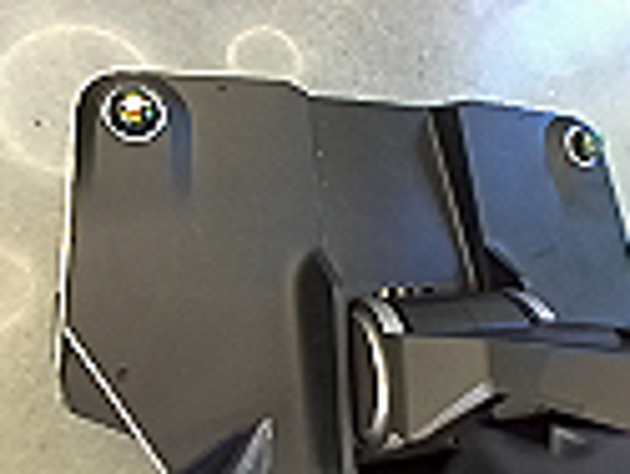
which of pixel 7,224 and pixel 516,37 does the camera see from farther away pixel 516,37
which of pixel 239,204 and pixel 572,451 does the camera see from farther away pixel 239,204
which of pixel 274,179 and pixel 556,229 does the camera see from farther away pixel 556,229
